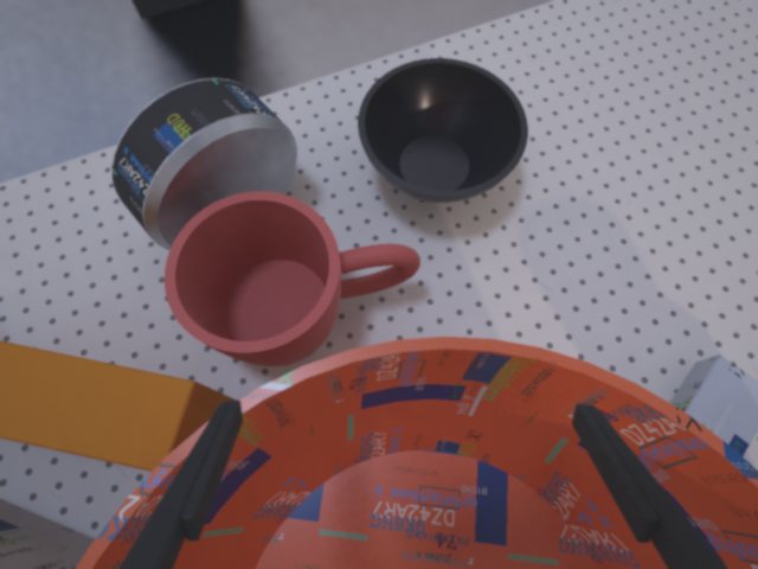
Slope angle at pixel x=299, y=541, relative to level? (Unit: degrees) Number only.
0
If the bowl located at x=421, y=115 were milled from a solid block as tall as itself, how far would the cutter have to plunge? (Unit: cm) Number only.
3.6
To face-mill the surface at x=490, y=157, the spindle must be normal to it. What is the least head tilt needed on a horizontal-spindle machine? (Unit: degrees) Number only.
33
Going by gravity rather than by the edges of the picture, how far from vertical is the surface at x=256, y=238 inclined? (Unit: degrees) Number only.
6
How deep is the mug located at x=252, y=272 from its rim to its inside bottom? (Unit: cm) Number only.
5.4
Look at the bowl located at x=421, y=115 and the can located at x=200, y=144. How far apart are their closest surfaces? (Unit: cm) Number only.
3.3
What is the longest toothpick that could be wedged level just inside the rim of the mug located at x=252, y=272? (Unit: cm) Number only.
6.4
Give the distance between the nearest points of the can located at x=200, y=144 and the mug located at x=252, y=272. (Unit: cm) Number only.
0.9
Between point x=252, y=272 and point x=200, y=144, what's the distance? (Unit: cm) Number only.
8.1
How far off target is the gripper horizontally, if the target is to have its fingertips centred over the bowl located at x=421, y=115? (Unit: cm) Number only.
15.6
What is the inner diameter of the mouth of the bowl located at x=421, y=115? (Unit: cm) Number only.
8.2
